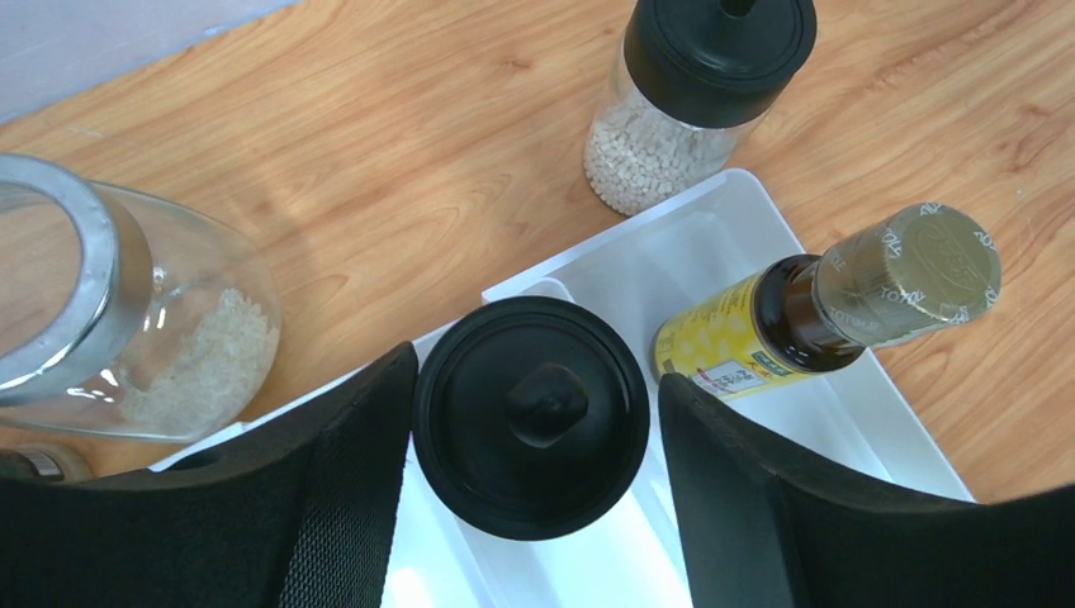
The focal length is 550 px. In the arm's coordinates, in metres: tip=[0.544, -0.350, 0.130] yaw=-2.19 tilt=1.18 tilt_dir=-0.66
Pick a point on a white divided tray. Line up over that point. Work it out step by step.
White divided tray: pixel (662, 260)
Going straight down, the gripper lands at: (544, 377)
Offset right in the picture ≈ 0.065 m
Offset up in the picture ≈ 0.079 m
Picture right, in the arm's axes = (cos(yaw), sin(yaw)) = (cos(-2.19), sin(-2.19)) = (-0.580, -0.814)
Picture up, in the arm's axes = (-sin(yaw), cos(yaw)) = (0.814, -0.580)
Move = offset right · picture right + offset up · picture up = 0.065 · (-0.580, -0.814) + 0.079 · (0.814, -0.580) = (0.027, -0.099) m
Target = tip + move = (0.544, -0.350) + (0.027, -0.099) = (0.571, -0.449) m
Distance to move = √(0.027² + (-0.099)²) = 0.103 m
Lined up to begin with (within 0.02 m)? 0.103 ≥ 0.02, so no
